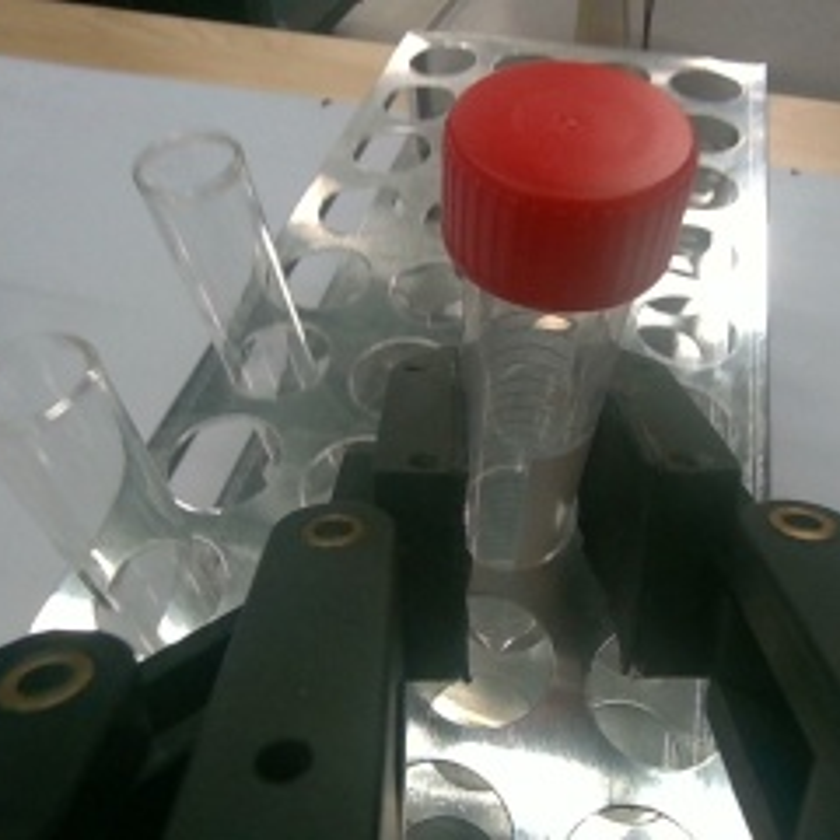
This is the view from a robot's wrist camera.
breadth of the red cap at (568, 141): 0.7 inches
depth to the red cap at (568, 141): 2.3 inches
